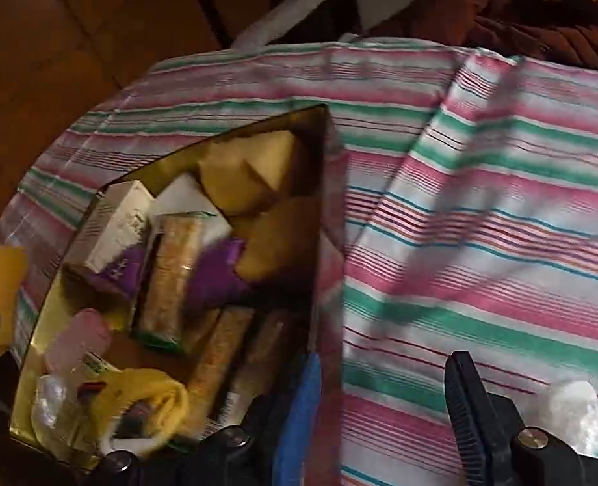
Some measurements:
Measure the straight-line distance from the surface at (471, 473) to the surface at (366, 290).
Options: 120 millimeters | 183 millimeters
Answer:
183 millimeters
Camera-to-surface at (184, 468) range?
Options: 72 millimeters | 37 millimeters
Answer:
72 millimeters
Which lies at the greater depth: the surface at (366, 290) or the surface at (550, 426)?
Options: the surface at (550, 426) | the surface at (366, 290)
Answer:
the surface at (366, 290)
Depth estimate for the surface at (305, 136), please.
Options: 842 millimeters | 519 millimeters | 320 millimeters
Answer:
320 millimeters
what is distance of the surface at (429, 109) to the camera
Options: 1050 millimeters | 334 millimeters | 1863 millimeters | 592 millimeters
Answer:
334 millimeters
